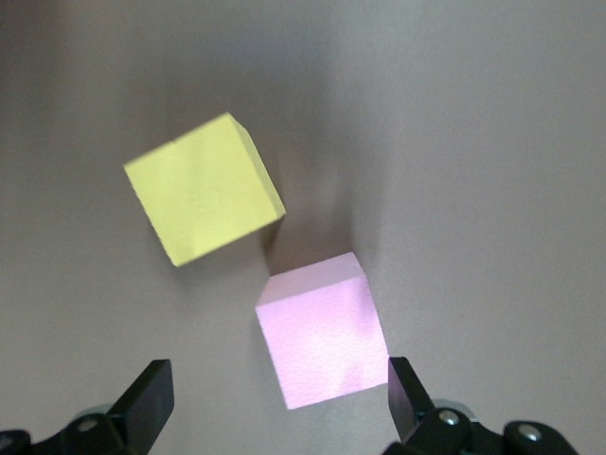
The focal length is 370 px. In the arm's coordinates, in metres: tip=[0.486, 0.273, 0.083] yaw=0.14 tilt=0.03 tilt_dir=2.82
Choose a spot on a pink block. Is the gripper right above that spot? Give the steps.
Pink block: pixel (324, 342)
Going straight down, the gripper lands at: (285, 339)
Gap right in the picture ≈ 0.021 m
Gap up in the picture ≈ -0.002 m
Picture right, in the arm's axes = (cos(yaw), sin(yaw)) = (cos(0.14), sin(0.14)) = (0.990, 0.140)
Picture up, in the arm's axes = (-sin(yaw), cos(yaw)) = (-0.140, 0.990)
Move = gap right × picture right + gap up × picture up = 0.021 × (0.990, 0.140) + (-0.002) × (-0.140, 0.990) = (0.021, 0.001) m
New position = tip + move = (0.486, 0.273) + (0.021, 0.001) = (0.507, 0.274) m
Distance to move = √(0.021² + 0.001²) = 0.021 m
Lined up (within 0.02 m)? 0.021 ≥ 0.02, so no
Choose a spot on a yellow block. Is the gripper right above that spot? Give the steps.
Yellow block: pixel (202, 188)
Going straight down, the gripper lands at: (285, 339)
Gap right in the picture ≈ -0.041 m
Gap up in the picture ≈ 0.079 m
Picture right, in the arm's axes = (cos(yaw), sin(yaw)) = (cos(0.14), sin(0.14)) = (0.990, 0.140)
Picture up, in the arm's axes = (-sin(yaw), cos(yaw)) = (-0.140, 0.990)
Move = gap right × picture right + gap up × picture up = -0.041 × (0.990, 0.140) + 0.079 × (-0.140, 0.990) = (-0.052, 0.072) m
New position = tip + move = (0.486, 0.273) + (-0.052, 0.072) = (0.434, 0.345) m
Distance to move = √((-0.052)² + 0.072²) = 0.089 m
Lined up (within 0.02 m)? 0.089 ≥ 0.02, so no
